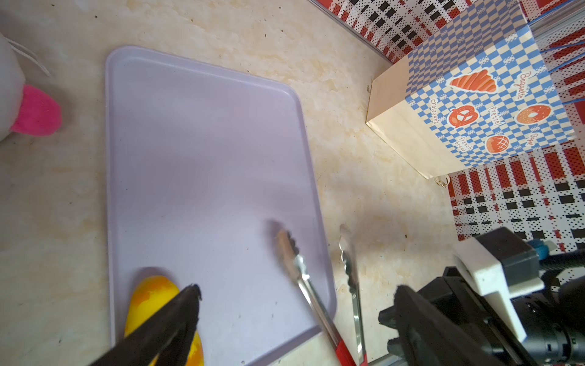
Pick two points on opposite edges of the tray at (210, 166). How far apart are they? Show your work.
Real span ≈ 27.4 cm
Edges: (107, 207), (318, 204)
Apparent span = √((318 - 107)² + (207 - 204)²) = 211 px
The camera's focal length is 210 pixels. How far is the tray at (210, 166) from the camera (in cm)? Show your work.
Depth = focal length · real span / apparent span = 210 · 27.4 / 211 = 27.3 cm
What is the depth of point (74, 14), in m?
0.232
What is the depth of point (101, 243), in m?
0.202
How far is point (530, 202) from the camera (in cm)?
57.2
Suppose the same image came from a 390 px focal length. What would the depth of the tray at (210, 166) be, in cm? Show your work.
Depth = focal length · real span / apparent span = 390 · 27.4 / 211 = 50.6 cm
